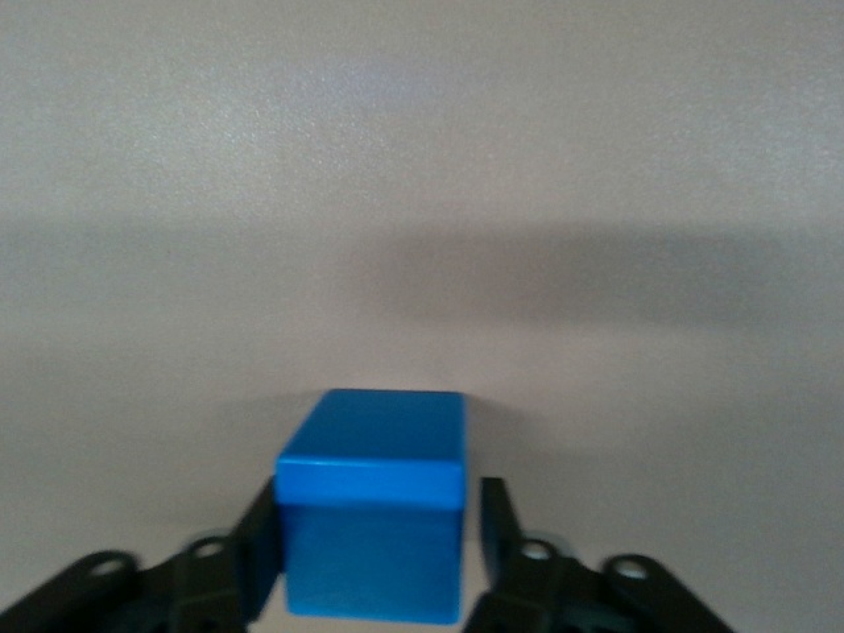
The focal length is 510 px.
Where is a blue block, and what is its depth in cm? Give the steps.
Location: (375, 521)
Edges: (276, 502), (464, 509)
Apparent size = sqrt((464 - 276)**2 + (509 - 502)**2) = 188 px
Actual size ~ 4.8 cm
Depth = focal length * actual size / apparent size = 510 * 4.8 / 188 = 13.0 cm
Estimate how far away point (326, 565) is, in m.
0.132
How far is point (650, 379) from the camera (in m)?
0.161
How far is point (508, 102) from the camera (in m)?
0.145
